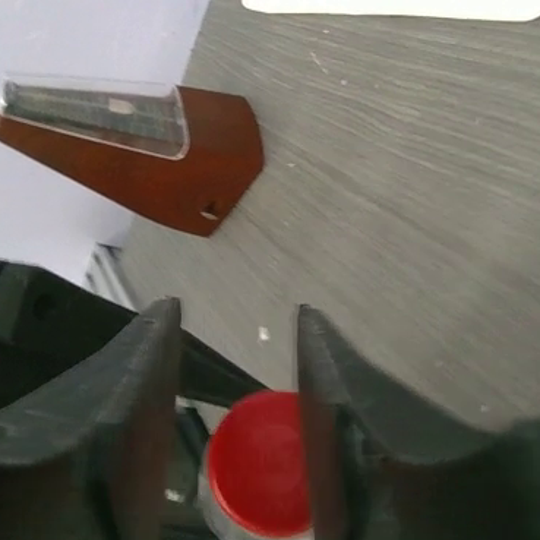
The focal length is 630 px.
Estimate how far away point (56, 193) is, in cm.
76.1
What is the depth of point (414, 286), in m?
0.347
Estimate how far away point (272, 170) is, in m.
0.498
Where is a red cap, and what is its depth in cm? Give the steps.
Pixel: (255, 454)
Endpoints: (248, 397), (263, 535)
Apparent span = sqrt((263 - 248)^2 + (535 - 397)^2) = 139 px
Real span: about 2.9 cm
Distance = focal length * real span / apparent span = 630 * 2.9 / 139 = 13.1 cm
